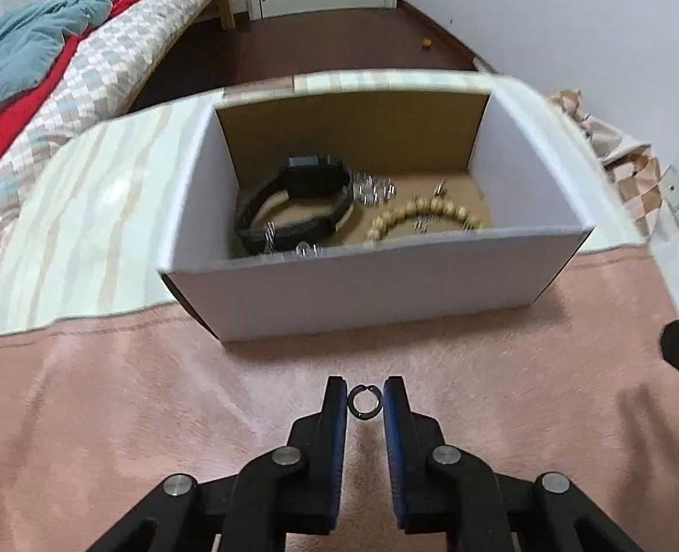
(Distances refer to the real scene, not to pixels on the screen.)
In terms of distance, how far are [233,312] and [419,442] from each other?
4.01 inches

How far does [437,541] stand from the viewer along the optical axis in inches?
4.82

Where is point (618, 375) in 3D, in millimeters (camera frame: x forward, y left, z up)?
(157, -165, -57)

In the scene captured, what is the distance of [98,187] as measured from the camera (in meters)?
0.26

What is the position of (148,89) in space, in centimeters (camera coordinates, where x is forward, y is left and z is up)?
(129.7, 88.5, 86.2)

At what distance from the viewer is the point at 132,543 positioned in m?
0.04

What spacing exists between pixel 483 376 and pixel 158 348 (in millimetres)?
176

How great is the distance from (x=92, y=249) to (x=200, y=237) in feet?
0.45

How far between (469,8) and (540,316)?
157.5 cm

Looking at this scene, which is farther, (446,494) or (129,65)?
(129,65)

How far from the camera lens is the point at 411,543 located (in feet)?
0.40

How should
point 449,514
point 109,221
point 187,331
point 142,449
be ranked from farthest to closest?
point 109,221
point 187,331
point 142,449
point 449,514

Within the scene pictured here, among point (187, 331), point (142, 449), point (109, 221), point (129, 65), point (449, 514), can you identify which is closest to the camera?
point (449, 514)

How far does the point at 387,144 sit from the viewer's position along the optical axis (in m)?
0.22

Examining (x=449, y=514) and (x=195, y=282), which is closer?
(x=449, y=514)

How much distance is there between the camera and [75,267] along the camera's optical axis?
211 mm

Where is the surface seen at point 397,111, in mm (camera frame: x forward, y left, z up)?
(201, -34, 102)

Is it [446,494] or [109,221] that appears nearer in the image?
[446,494]

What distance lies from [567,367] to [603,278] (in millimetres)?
79

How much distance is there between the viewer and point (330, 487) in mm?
65

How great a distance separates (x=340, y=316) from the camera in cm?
16.7

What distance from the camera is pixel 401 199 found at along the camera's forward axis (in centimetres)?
22.9
